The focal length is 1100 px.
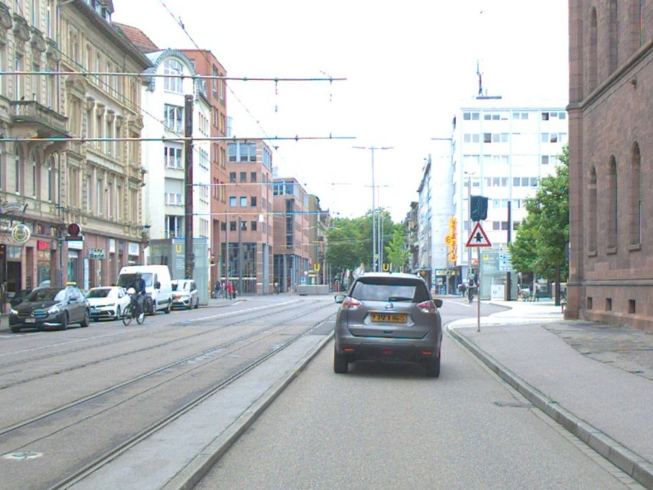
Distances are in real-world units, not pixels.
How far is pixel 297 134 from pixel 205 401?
2221cm

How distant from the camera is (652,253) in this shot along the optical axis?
93.5 feet

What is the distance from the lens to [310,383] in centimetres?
1545

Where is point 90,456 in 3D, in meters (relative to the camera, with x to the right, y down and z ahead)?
(-1.88, 1.61, 8.90)

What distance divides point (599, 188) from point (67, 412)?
26889 millimetres

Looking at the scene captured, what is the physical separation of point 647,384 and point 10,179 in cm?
3975

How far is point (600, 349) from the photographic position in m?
21.3

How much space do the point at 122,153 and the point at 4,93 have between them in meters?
21.8

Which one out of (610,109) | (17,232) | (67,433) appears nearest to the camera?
(67,433)

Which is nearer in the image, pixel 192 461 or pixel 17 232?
pixel 192 461

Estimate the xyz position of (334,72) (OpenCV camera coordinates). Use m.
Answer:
(0.24, -5.04, 34.16)

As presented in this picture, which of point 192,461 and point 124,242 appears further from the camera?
point 124,242

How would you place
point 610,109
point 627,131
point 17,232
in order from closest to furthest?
point 627,131, point 610,109, point 17,232

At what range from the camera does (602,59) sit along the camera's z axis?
117 feet

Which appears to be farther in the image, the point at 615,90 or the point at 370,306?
the point at 615,90

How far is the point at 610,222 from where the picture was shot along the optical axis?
3419 centimetres

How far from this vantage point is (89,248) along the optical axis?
61.5 meters

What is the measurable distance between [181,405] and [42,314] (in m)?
26.5

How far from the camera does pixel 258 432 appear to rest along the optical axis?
1052cm

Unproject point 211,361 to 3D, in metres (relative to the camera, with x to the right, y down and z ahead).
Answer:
(-1.90, 1.85, 18.50)

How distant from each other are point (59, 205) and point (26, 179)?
504 cm

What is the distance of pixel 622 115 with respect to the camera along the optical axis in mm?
32242

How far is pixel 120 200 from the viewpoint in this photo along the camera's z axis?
230 feet
